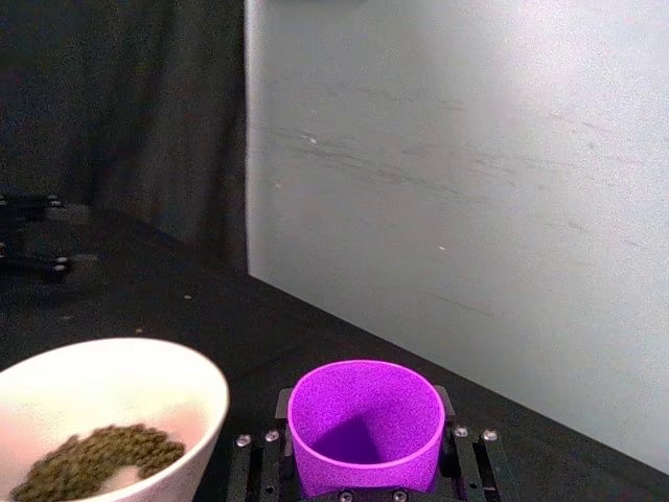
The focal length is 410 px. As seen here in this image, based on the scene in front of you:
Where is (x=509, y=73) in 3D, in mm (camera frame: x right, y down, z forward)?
(265, -268, 615)

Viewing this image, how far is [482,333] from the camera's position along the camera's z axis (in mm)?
722

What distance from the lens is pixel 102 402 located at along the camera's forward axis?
0.902 feet

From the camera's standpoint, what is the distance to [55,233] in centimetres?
66.2

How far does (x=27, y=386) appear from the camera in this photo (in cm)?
24.1

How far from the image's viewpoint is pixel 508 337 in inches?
27.38

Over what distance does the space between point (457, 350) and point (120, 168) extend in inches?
29.78

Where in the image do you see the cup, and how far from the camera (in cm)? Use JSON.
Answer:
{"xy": [365, 429], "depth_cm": 16.4}

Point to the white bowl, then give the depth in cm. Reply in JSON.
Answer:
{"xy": [200, 397], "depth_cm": 26.7}

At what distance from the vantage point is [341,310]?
903mm

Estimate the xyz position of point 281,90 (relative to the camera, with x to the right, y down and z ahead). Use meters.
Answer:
(-0.112, -0.347, 0.883)

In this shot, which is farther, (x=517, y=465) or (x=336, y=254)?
(x=336, y=254)

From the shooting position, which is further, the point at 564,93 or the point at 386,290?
the point at 386,290

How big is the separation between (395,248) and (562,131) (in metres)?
0.337

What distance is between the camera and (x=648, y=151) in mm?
536

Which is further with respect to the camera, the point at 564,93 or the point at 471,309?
the point at 471,309

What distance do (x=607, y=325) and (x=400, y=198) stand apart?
384 millimetres

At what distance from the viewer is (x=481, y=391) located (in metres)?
0.408

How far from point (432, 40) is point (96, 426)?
2.276 feet
